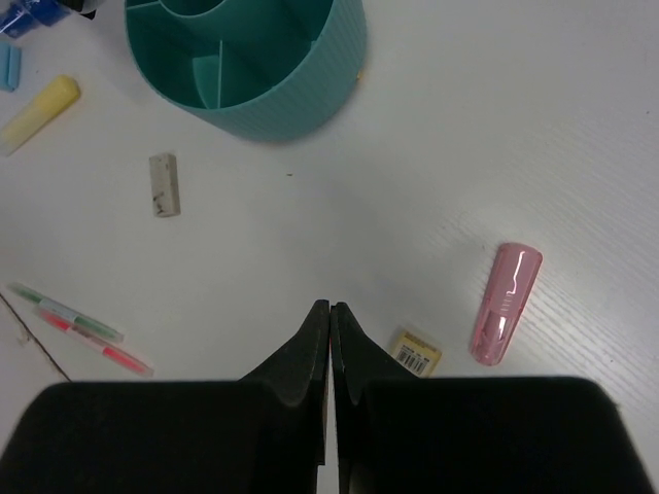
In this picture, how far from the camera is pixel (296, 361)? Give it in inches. 3.5
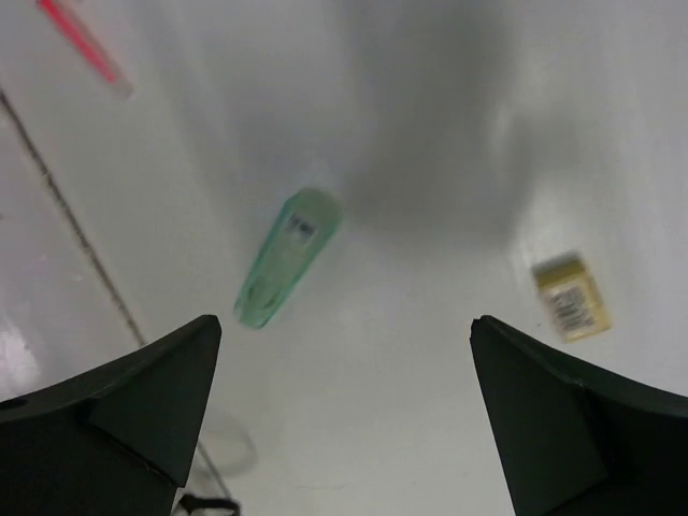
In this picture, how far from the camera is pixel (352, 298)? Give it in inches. 8.8
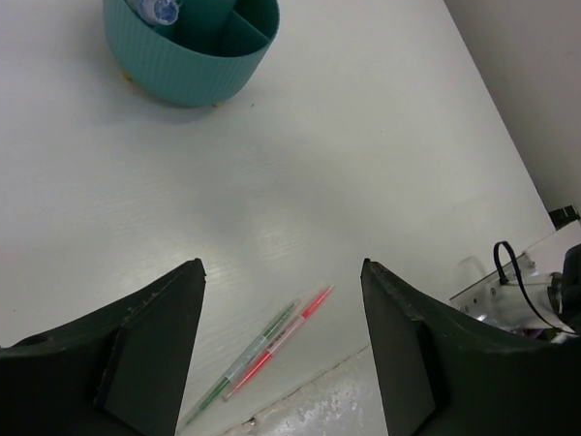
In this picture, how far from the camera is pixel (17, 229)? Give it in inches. 11.3
